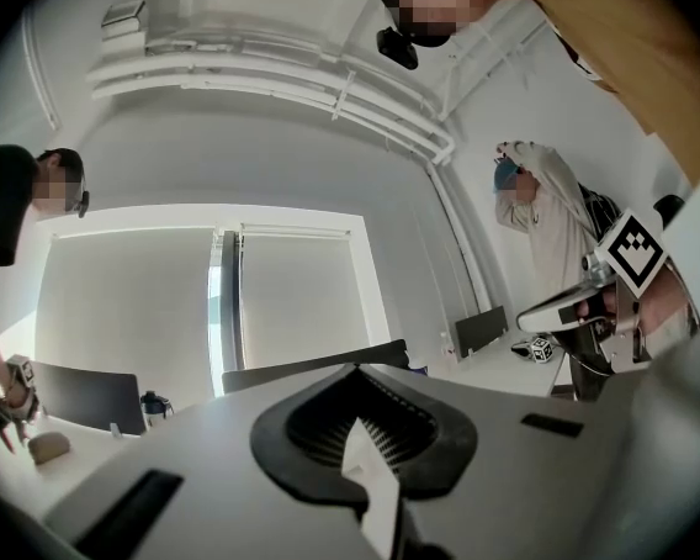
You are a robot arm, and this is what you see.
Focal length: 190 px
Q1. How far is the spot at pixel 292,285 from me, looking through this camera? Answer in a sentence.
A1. The distance from the camera to the spot at pixel 292,285 is 101.6 centimeters.

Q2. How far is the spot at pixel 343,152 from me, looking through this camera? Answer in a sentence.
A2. The distance from the camera to the spot at pixel 343,152 is 135.4 centimeters.

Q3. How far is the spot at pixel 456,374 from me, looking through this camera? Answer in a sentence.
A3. The distance from the camera to the spot at pixel 456,374 is 83.5 centimeters.

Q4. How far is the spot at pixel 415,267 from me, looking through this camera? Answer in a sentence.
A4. The distance from the camera to the spot at pixel 415,267 is 123.6 centimeters.

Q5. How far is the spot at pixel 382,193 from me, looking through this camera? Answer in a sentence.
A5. The distance from the camera to the spot at pixel 382,193 is 136.7 centimeters.

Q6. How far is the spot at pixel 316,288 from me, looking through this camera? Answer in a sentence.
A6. The distance from the camera to the spot at pixel 316,288 is 107.2 centimeters.

